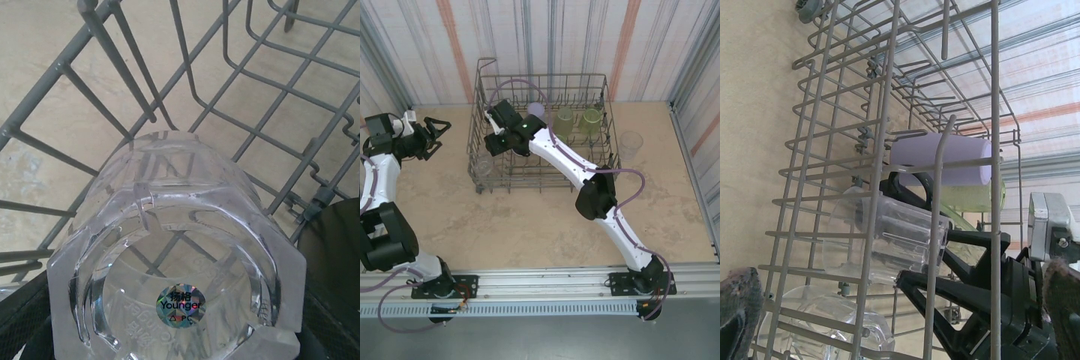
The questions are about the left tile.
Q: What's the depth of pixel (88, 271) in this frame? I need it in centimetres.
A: Depth: 7.8 centimetres.
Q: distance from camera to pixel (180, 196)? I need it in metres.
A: It's about 0.077 metres away.
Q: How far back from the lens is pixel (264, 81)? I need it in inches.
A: Pixel (264, 81) sits about 10.0 inches away.
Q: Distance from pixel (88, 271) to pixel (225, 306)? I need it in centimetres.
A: About 3.9 centimetres, straight-line.
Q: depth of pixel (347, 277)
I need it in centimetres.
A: I'd say 12.1 centimetres.
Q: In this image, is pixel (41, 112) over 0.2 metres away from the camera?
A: Yes
